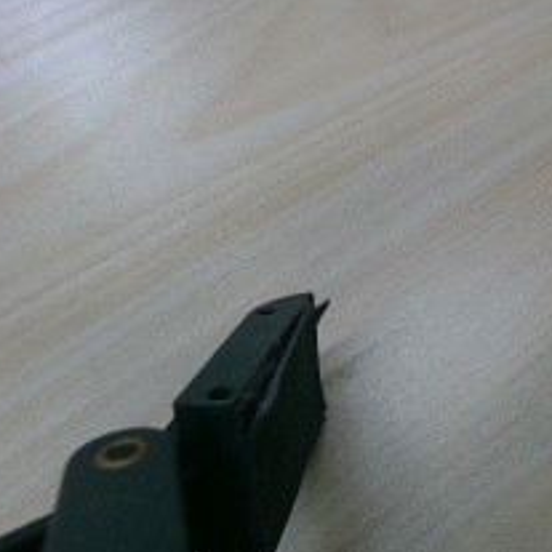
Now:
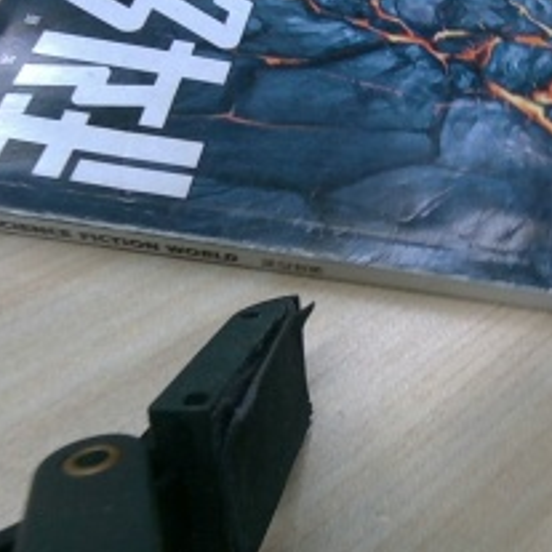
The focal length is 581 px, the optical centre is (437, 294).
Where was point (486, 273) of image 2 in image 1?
moved
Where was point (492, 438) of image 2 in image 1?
out of view
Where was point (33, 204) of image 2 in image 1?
moved
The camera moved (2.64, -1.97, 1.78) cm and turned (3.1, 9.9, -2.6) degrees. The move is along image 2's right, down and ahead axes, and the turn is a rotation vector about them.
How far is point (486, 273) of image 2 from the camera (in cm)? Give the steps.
In image 1: it moved, so can't triangulate
Depth by eye ~ 12.0 cm
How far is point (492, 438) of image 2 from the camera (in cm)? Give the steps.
In image 1: out of view, so can't triangulate
Depth by eye ~ 11.0 cm
